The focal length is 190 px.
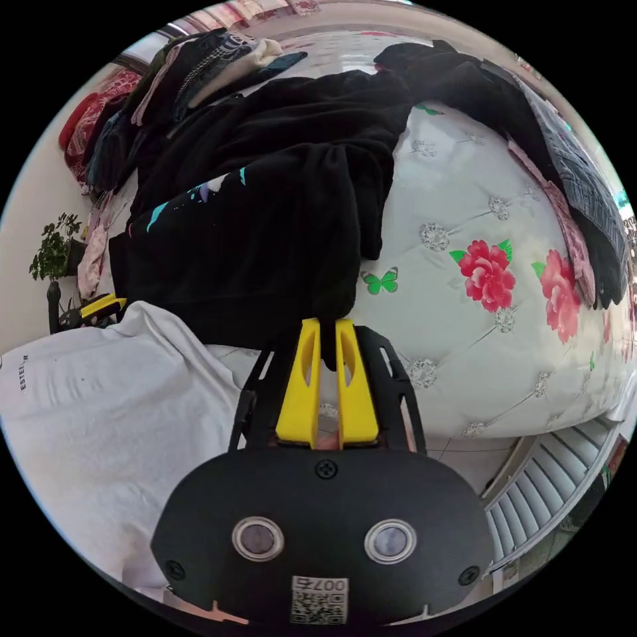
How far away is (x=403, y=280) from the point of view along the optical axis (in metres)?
0.187

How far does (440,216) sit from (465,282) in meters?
0.084

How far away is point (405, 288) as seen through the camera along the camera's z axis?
0.187m

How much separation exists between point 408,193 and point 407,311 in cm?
14.8

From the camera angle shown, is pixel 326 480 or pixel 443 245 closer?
pixel 326 480

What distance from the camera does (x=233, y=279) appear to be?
0.694 ft

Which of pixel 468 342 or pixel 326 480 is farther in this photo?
pixel 468 342

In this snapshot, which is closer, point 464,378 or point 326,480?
point 326,480

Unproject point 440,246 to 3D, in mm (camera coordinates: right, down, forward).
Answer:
(143, -89, 176)

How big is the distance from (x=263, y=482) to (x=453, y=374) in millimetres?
216

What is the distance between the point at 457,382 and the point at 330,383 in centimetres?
14.9

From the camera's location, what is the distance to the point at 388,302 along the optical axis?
0.191 metres

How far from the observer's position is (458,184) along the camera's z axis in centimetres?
16.1

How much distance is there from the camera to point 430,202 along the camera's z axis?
0.174m

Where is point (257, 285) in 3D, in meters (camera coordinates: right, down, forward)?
(-0.068, -0.043, 0.204)

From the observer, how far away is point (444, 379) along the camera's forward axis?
0.574ft

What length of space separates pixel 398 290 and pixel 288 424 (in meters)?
0.177

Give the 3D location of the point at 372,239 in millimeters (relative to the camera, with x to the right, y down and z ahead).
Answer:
(58, -88, 177)

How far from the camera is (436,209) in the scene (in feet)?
0.568

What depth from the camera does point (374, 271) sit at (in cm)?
19.4
